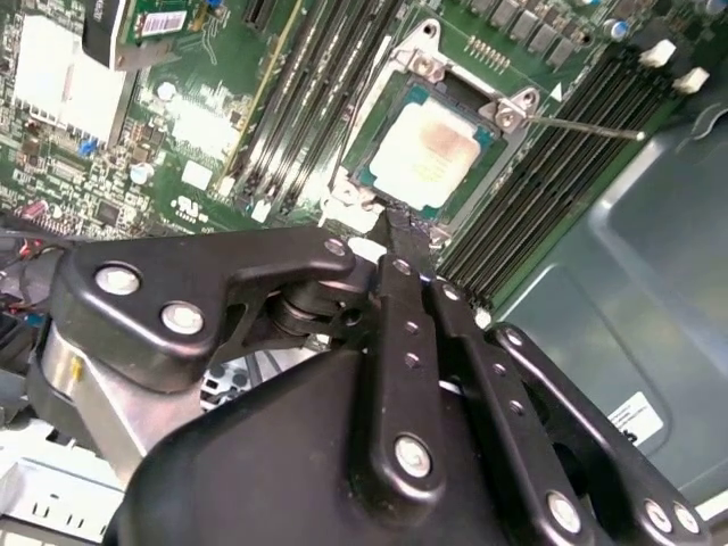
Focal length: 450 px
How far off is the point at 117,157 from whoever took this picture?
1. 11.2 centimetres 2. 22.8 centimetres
2
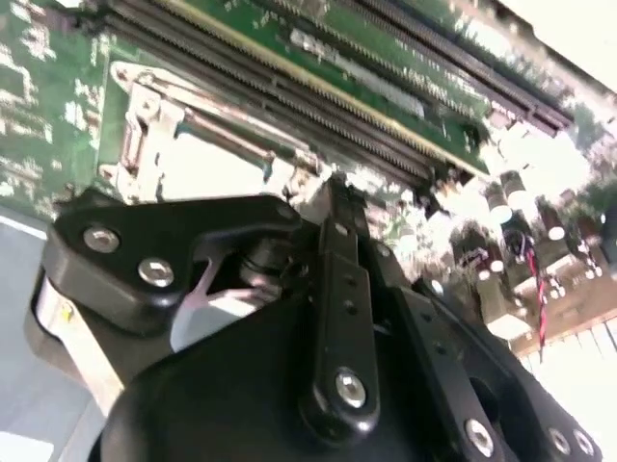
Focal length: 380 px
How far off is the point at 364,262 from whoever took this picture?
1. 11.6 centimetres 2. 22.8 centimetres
1
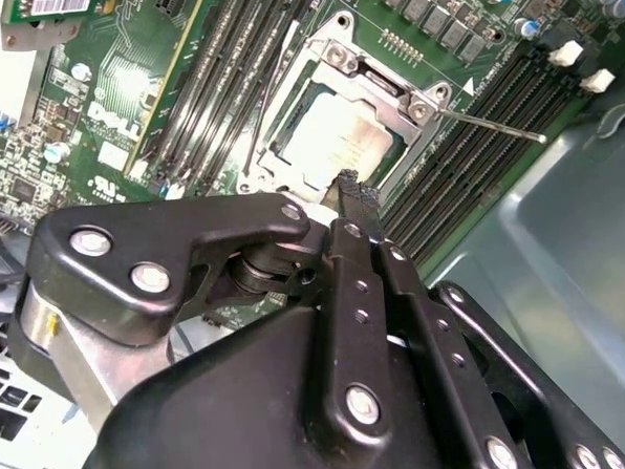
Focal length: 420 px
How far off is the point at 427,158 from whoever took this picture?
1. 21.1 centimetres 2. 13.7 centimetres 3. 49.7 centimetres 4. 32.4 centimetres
1
